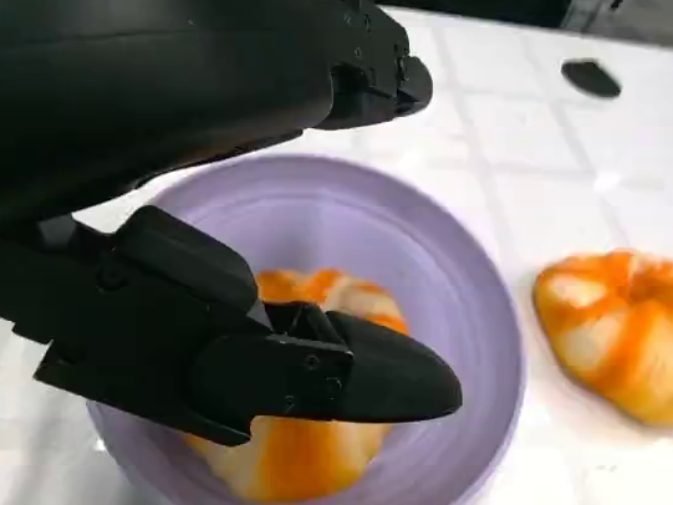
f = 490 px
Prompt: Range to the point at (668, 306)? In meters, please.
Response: Estimated at 0.235 m.

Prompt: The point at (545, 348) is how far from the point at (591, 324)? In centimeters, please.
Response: Close to 3.1 cm.

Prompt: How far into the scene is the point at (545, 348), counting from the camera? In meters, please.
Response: 0.261 m, roughly.

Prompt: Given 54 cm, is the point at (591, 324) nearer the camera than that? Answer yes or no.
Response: yes

